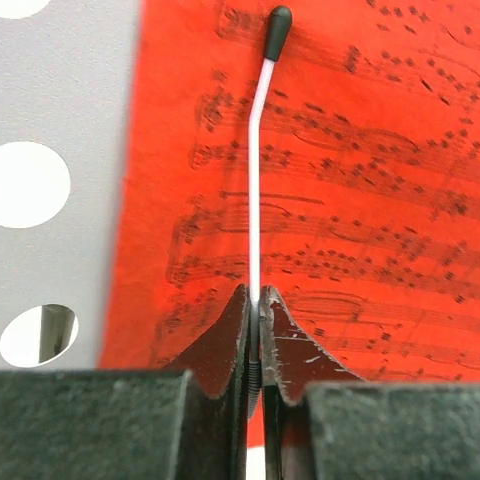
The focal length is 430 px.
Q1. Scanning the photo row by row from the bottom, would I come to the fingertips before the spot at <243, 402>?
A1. no

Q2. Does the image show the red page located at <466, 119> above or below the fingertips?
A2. above

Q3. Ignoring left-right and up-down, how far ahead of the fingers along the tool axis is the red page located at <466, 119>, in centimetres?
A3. 4.5 cm

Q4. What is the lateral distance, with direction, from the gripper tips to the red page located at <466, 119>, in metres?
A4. 0.071 m to the right

